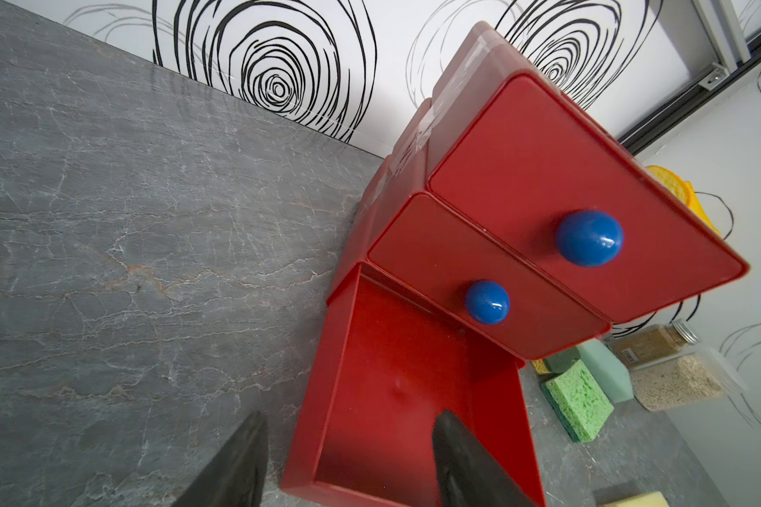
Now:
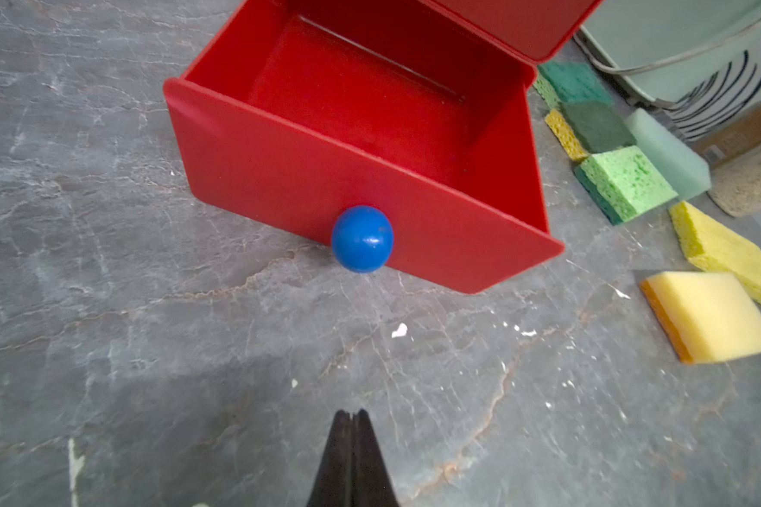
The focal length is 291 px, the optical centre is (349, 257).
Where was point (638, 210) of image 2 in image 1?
[591, 435]
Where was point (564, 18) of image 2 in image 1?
[547, 348]
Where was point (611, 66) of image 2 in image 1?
hidden
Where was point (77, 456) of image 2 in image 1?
out of view
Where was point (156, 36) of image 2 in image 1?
[244, 301]
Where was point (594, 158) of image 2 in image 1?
[556, 382]
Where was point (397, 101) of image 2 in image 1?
[417, 340]
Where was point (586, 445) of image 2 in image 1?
out of view
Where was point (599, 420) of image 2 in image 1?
out of view
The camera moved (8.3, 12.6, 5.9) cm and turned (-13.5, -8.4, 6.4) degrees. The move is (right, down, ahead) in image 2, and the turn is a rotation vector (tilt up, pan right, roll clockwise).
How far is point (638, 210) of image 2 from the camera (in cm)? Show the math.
Match in image 1: (591, 435)
Lens distortion: small, but non-square pixels can throw off triangulation
Depth by eye ≈ 27.8 cm
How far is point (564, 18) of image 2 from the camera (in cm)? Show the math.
Match in image 1: (547, 348)
Lens distortion: small, but non-square pixels can throw off triangulation
Depth by eye ≈ 17.0 cm
